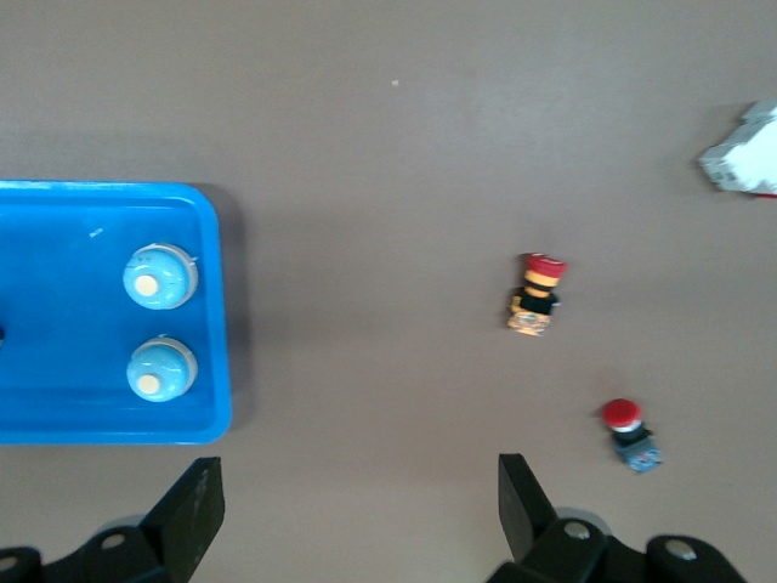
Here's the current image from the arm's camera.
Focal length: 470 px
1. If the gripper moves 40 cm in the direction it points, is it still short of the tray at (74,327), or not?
no
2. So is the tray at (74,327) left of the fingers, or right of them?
left
